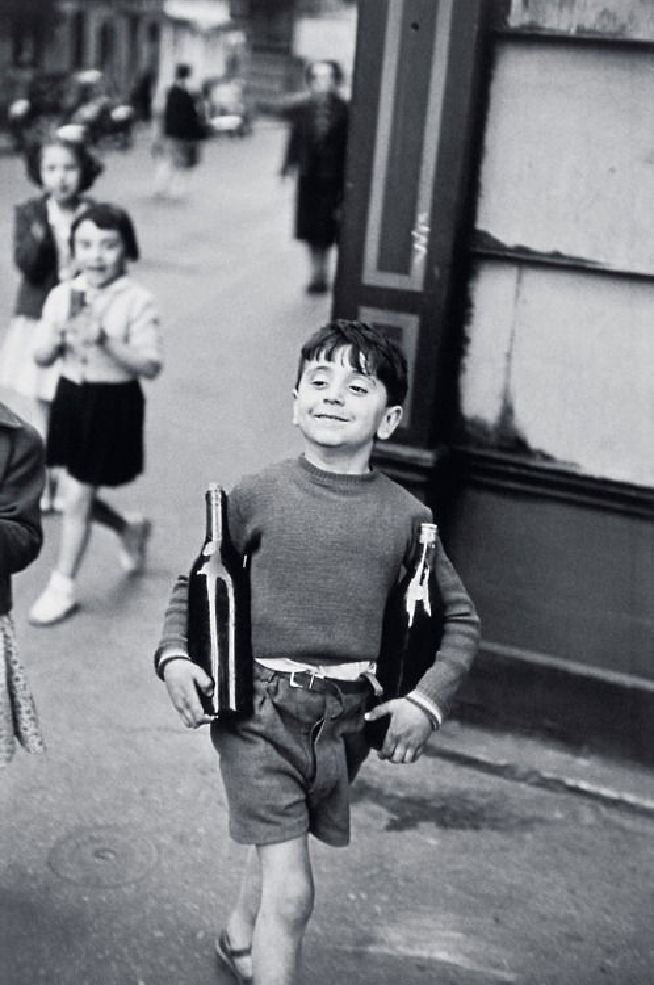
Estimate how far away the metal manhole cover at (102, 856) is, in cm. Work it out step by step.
Endpoints: (47, 856), (158, 856)
Actual size: about 30.7 cm
Apparent size = 158 - 47 = 111 px
Focal length: about 1280 px
Depth = focal length * actual size / apparent size = 1280 * 30.7 / 111 = 354.0 cm
